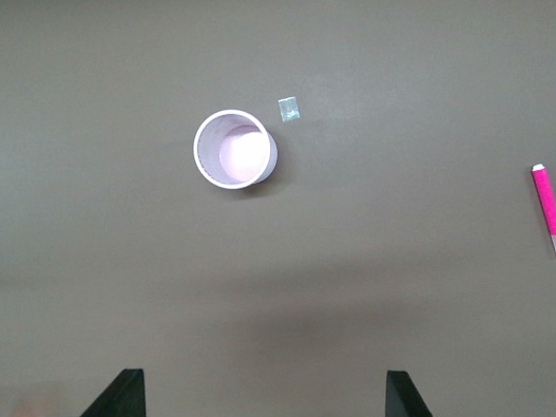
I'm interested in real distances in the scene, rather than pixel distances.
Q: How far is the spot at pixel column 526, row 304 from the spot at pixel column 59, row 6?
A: Around 751 millimeters.
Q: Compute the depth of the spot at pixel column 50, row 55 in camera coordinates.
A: The spot at pixel column 50, row 55 sits about 574 millimeters away.
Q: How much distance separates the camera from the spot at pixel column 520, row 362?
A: Around 549 millimeters.
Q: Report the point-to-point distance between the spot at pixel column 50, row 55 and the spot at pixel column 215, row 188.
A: I'd say 289 millimeters.
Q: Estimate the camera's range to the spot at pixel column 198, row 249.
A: The depth is 581 millimeters.
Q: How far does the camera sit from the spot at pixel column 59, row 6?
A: Close to 566 millimeters.
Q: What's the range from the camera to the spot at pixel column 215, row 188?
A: Looks like 569 millimeters.
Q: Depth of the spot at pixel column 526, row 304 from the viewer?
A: It's 541 millimeters away.
